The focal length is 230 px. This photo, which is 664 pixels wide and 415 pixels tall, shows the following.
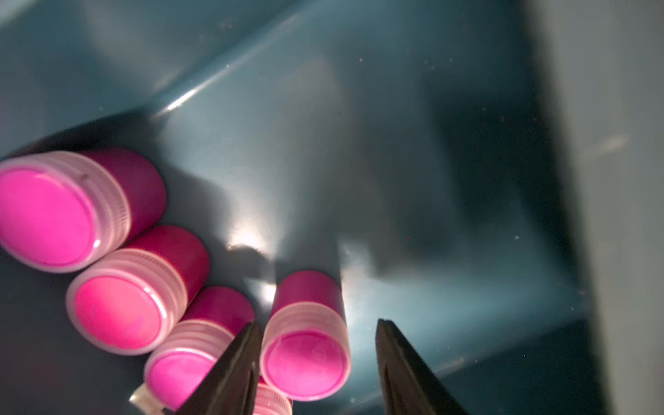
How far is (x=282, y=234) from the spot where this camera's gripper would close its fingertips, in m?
0.049

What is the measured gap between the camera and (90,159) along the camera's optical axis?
9.4 cm

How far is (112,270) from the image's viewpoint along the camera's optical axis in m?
0.093

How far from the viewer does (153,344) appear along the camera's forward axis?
0.328 ft

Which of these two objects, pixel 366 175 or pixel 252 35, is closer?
pixel 252 35

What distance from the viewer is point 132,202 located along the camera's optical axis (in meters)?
0.101

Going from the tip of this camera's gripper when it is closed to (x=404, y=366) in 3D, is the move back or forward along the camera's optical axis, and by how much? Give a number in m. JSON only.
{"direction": "back", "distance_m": 0.019}

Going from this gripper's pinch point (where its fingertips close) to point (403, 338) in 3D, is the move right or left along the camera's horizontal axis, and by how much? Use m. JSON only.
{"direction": "right", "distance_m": 0.029}

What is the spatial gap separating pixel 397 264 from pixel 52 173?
15.1cm

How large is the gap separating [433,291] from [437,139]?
7.7cm

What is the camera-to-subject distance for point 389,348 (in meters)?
0.086

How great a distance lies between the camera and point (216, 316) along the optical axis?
114 millimetres

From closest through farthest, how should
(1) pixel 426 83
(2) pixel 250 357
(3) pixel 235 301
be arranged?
(2) pixel 250 357
(1) pixel 426 83
(3) pixel 235 301

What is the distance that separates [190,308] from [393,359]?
0.097 meters

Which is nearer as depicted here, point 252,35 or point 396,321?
point 252,35

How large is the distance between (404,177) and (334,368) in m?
0.085

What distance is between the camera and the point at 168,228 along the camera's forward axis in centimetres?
11.9

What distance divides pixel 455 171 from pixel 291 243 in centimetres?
8.9

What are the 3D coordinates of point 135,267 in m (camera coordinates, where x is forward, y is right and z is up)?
(0.096, -0.078, -0.024)

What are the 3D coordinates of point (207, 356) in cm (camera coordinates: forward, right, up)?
(10.1, -5.0, -6.2)

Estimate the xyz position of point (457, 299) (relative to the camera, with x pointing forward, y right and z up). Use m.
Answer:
(0.131, 0.076, -0.050)

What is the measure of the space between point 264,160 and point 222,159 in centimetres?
2.0

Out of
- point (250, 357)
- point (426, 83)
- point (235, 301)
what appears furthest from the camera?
point (235, 301)

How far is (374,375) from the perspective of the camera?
5.54 inches

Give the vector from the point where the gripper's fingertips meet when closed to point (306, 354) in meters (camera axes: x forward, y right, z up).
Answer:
(0.000, -0.007, -0.007)

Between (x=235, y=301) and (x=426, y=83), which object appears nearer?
(x=426, y=83)

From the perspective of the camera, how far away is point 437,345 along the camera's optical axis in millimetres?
137
